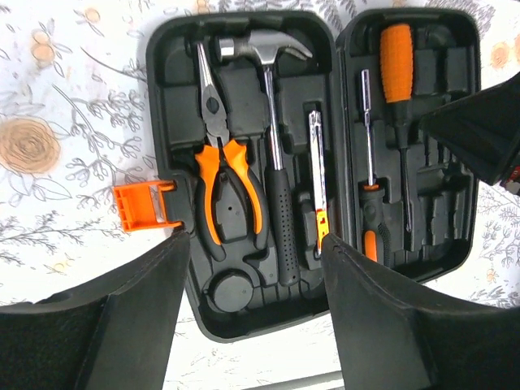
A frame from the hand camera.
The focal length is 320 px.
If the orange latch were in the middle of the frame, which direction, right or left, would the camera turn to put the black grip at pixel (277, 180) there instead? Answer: Right.
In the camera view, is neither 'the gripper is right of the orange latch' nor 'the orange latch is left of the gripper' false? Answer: Yes.
